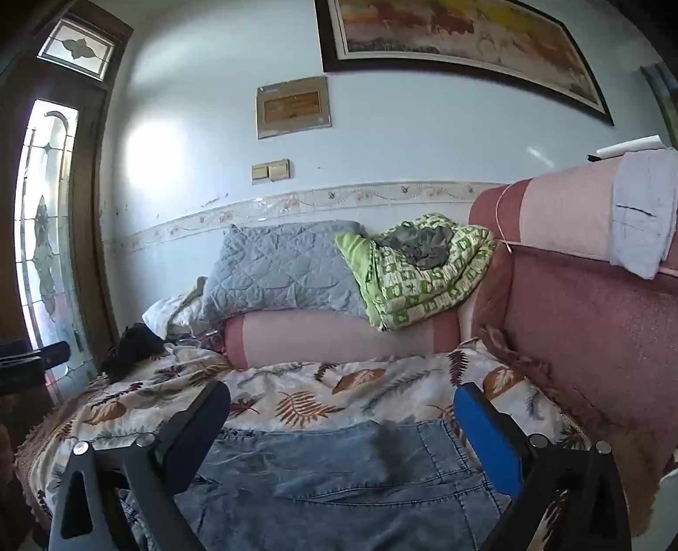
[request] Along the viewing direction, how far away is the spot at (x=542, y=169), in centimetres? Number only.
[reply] 99.8
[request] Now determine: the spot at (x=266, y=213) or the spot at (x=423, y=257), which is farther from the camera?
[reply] spot at (x=266, y=213)
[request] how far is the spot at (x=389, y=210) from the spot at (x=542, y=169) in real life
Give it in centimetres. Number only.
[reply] 87.0
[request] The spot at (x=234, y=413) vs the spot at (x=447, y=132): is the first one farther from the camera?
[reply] no
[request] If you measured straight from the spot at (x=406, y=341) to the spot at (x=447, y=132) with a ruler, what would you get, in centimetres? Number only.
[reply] 91.3
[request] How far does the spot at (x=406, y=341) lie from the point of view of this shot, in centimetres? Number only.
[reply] 79.0
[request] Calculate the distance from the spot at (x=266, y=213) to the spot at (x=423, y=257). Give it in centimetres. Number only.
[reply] 66.2
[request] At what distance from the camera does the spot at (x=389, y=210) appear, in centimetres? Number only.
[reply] 105.4
